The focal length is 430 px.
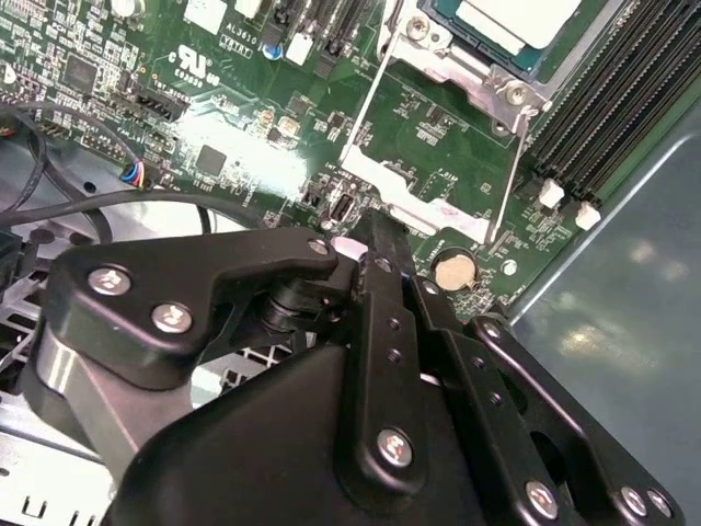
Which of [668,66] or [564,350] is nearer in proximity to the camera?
[668,66]

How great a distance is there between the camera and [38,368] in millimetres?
72

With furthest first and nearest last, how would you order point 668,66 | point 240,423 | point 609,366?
point 609,366
point 668,66
point 240,423

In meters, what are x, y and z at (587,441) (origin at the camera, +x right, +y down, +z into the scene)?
(0.051, 0.038, 0.091)

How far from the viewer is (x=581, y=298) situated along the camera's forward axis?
20.4cm

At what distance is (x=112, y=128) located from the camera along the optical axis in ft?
0.604

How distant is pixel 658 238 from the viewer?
0.604 ft

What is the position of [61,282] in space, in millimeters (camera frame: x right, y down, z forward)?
(-44, 3, 65)

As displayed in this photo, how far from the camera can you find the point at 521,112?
0.581ft

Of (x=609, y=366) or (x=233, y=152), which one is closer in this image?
(x=233, y=152)

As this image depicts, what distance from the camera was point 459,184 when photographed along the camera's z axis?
7.69 inches

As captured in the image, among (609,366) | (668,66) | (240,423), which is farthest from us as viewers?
(609,366)

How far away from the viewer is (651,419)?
9.27 inches

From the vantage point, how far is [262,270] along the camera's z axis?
95 millimetres

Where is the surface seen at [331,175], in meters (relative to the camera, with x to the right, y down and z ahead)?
(-0.008, -0.038, 0.194)

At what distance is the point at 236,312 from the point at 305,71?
0.376 feet

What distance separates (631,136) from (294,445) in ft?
0.627

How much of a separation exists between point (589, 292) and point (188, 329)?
19.2cm

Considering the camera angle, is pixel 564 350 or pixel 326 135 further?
pixel 564 350

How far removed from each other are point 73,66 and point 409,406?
18.6 cm

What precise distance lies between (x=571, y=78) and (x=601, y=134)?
0.028m

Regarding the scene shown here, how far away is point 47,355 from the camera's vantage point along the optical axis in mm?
69

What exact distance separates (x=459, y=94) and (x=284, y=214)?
9.2cm
